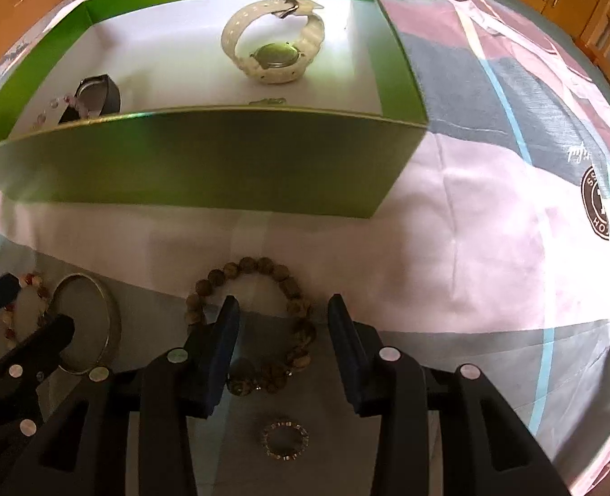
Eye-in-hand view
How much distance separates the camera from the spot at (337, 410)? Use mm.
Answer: about 112mm
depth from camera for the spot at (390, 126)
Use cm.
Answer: about 7.5cm
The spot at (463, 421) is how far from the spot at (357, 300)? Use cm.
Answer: about 7.9cm
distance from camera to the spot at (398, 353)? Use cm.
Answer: about 7.9cm
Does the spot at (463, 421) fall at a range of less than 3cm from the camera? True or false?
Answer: false
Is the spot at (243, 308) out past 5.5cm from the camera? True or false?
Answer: true
